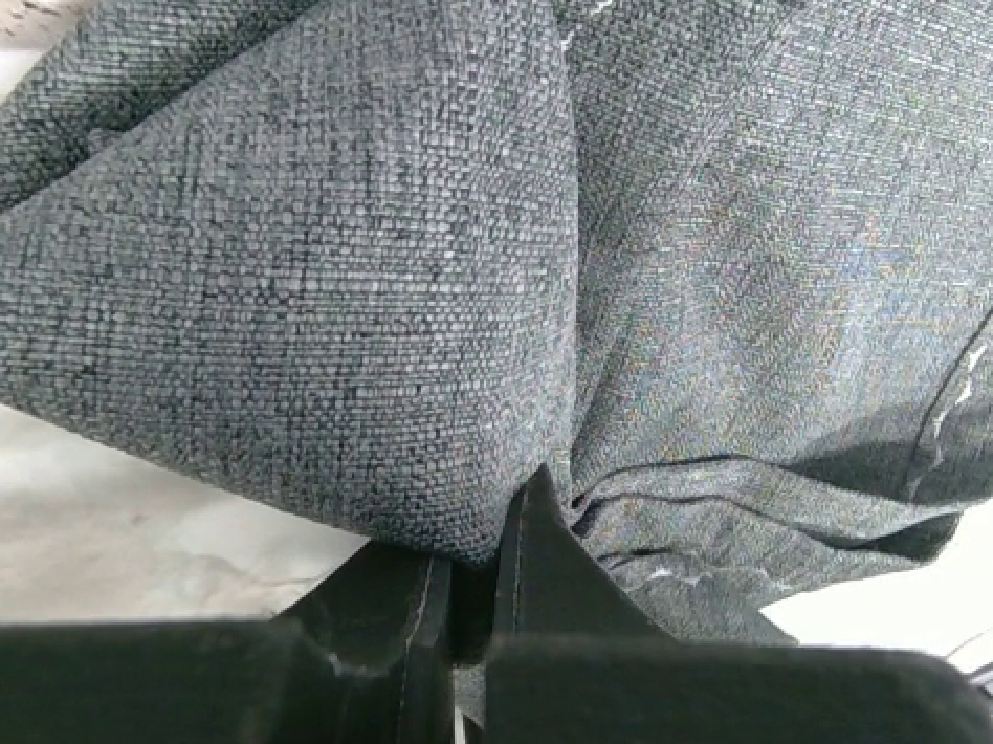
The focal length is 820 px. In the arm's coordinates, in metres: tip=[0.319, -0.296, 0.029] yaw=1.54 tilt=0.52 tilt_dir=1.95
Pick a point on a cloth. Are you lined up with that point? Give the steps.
Cloth: pixel (876, 91)
Spot straight below the gripper: (462, 435)
Offset right in the image: about 0.087 m
Offset up in the image: about 0.053 m
Image right, in the arm's axes = (cos(yaw), sin(yaw)) = (cos(1.54), sin(1.54)) = (0.031, 1.000)
Image up, in the arm's axes = (-sin(yaw), cos(yaw)) = (-1.000, 0.031)
Move = offset right * image right + offset up * image up = 0.087 * (0.031, 1.000) + 0.053 * (-1.000, 0.031) = (-0.050, 0.089) m
Goal = tip + move = (0.319, -0.296) + (-0.050, 0.089) = (0.269, -0.207) m
Distance to move = sqrt((-0.050)^2 + 0.089^2) = 0.102 m
Lined up (within 0.02 m)? 0.102 >= 0.02, so no
